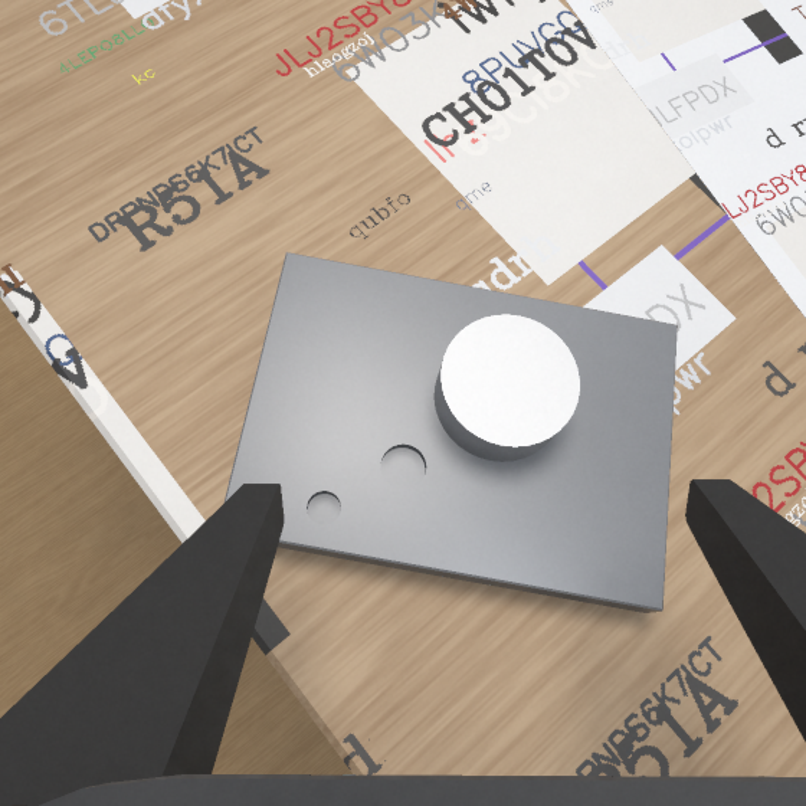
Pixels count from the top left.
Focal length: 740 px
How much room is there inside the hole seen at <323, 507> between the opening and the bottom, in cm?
0.3 cm.
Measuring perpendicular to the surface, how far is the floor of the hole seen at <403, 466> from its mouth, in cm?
0.3 cm.
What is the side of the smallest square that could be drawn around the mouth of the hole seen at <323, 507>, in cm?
0.8 cm.
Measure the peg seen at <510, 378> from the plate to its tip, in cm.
1.5 cm.
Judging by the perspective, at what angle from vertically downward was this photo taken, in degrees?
19 deg.
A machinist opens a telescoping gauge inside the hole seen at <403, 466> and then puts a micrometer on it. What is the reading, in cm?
1.2 cm.
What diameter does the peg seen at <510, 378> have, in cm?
3.4 cm.
